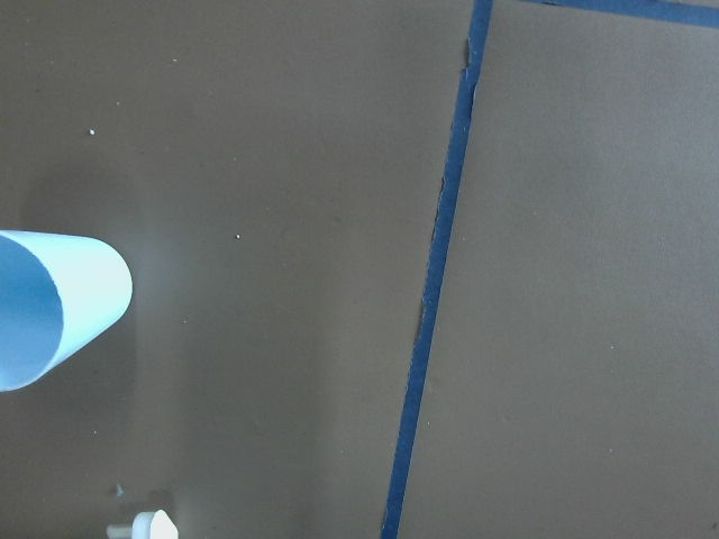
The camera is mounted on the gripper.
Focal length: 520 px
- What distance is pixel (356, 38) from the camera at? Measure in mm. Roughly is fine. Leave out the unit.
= 292
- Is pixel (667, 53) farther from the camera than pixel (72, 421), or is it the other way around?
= pixel (72, 421)
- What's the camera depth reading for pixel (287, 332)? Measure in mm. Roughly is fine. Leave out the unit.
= 317
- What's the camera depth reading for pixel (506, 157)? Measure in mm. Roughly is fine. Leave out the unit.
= 295
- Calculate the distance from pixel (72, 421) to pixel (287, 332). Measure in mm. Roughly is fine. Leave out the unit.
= 153
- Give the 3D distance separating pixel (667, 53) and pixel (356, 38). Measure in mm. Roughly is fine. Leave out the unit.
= 171
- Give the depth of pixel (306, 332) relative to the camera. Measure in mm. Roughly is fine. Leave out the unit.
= 316
